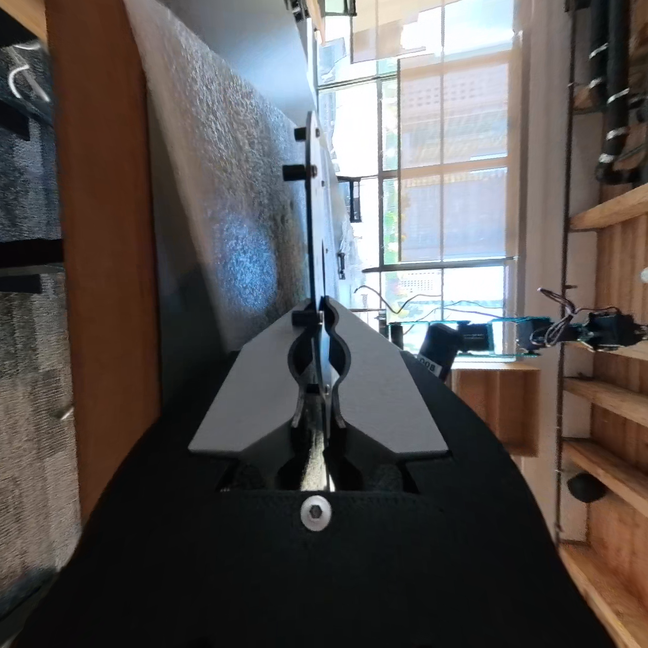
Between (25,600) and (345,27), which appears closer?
(25,600)

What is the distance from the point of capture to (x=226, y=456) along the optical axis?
6.4cm

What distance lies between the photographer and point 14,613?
2.729ft

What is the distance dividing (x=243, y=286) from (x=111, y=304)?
0.148ft

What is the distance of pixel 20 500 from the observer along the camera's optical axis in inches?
33.77

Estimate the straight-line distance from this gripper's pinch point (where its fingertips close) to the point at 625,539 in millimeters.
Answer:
4376

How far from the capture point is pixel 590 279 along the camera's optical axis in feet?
9.69

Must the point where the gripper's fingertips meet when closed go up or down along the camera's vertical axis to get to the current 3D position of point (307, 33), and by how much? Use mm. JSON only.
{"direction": "up", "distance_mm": 3476}

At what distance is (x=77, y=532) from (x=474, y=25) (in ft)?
18.38

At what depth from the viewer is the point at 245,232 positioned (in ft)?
0.37

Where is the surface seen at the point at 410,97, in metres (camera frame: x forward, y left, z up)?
(3.464, -1.099, 2.892)

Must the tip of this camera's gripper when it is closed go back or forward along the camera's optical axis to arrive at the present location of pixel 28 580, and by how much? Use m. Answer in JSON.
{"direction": "forward", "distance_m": 0.720}

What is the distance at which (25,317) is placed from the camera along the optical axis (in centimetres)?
88.2

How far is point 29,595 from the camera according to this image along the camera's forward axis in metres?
0.88

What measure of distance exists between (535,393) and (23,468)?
384.0 centimetres

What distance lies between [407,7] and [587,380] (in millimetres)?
4874

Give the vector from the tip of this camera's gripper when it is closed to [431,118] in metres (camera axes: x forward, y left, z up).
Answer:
(3.284, -1.359, 2.577)

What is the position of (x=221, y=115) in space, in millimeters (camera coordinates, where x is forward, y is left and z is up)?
(100, 38, 77)

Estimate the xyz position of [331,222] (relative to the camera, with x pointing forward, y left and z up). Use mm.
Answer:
(280, -7, 105)

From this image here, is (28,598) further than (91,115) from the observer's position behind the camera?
Yes

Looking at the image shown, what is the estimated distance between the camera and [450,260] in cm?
350.6

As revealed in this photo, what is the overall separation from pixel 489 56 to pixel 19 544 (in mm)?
5424

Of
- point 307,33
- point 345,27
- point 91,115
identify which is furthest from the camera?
point 345,27

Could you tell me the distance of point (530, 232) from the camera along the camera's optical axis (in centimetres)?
304.3

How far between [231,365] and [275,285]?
0.06m

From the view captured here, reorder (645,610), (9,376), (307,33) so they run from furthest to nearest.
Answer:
(307,33)
(645,610)
(9,376)

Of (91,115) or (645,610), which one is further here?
(645,610)
